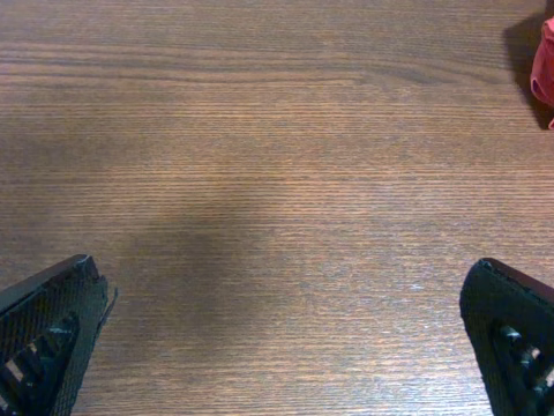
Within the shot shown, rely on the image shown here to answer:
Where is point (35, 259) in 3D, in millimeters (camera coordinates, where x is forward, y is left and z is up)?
(198, 128, -27)

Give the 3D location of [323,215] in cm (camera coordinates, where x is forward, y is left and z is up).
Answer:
(21.5, -2.7, -0.4)

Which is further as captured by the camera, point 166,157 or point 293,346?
point 166,157

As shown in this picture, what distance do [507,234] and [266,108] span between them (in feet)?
0.54

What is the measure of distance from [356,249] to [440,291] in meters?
0.05

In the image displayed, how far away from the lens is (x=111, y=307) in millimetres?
190

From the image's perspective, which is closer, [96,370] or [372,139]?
[96,370]

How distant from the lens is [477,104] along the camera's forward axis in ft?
0.83

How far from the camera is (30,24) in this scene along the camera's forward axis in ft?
0.86

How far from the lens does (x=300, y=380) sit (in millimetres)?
181

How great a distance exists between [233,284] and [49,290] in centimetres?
12.2

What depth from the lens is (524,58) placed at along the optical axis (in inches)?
10.66

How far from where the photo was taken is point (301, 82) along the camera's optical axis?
0.827 feet

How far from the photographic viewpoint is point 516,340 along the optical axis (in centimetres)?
8.4

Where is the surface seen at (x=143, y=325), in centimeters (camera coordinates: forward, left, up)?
(18.8, 6.7, -5.9)

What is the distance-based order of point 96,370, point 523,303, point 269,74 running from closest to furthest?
point 523,303
point 96,370
point 269,74

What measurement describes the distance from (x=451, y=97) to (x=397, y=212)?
0.10 meters

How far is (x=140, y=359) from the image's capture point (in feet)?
0.59

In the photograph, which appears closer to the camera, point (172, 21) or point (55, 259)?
point (55, 259)

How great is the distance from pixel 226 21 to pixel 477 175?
7.96 inches

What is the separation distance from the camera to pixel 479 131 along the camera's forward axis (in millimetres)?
243

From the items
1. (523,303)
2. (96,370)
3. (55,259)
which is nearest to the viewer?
(523,303)

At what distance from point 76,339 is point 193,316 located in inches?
4.01
